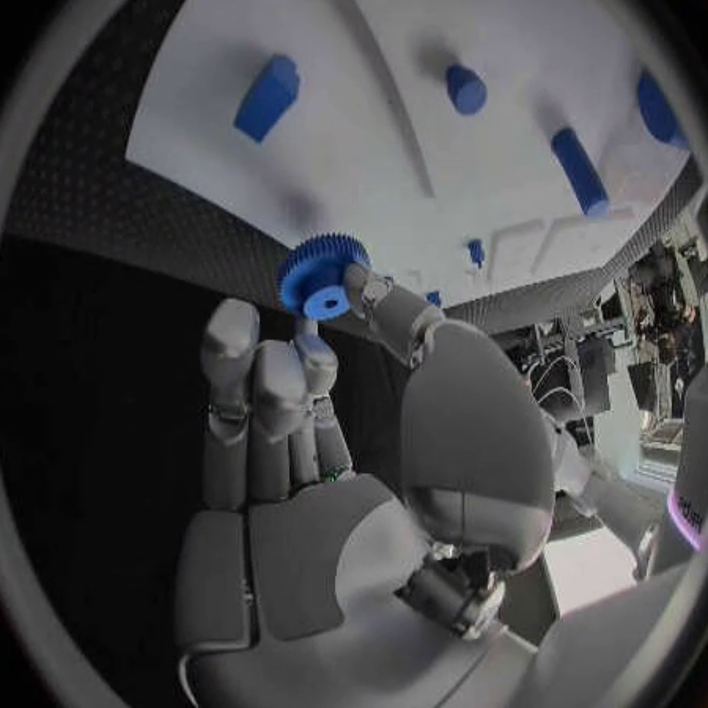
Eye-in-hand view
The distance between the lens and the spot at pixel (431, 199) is 13cm.
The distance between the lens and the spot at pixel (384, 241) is 17cm.
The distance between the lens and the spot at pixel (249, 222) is 13cm.
